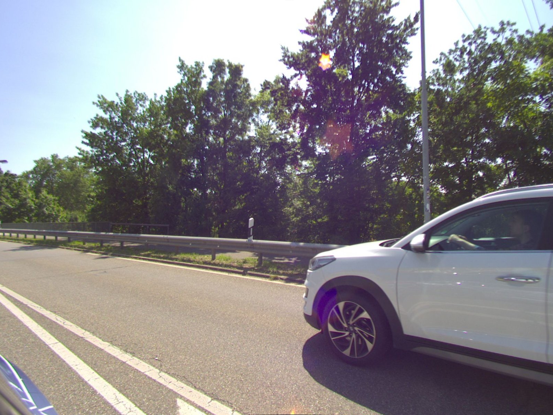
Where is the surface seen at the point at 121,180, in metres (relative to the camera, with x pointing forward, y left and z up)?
(23.67, 10.37, 1.78)

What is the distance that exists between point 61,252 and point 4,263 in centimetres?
354

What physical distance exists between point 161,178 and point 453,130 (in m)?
16.9

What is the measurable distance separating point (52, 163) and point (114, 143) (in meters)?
72.8

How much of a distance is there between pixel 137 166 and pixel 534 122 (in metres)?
22.8

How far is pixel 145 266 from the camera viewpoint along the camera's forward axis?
1086 centimetres

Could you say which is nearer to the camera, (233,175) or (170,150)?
(233,175)

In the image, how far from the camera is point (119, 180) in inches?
920

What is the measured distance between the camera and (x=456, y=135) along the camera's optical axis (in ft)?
36.9

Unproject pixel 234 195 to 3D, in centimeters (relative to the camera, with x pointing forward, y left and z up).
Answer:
(1687, 204, 56)

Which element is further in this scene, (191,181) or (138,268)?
(191,181)

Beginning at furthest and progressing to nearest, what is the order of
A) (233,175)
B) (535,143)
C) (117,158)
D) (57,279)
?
(117,158)
(233,175)
(535,143)
(57,279)

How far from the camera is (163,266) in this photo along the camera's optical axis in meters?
10.5

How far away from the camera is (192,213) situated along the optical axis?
2017 cm

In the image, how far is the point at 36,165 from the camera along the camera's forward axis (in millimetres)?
81855

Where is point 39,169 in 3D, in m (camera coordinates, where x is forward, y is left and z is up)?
(79.39, 52.83, 8.29)

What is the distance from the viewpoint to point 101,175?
2354 centimetres

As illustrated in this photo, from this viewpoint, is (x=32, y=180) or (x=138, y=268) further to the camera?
(x=32, y=180)

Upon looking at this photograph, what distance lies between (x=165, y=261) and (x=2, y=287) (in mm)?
4013

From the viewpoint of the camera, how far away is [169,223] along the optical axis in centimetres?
2166

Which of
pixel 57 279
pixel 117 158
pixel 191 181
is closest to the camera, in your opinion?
pixel 57 279

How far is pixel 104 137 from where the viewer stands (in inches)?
882

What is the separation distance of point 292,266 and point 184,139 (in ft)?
42.1
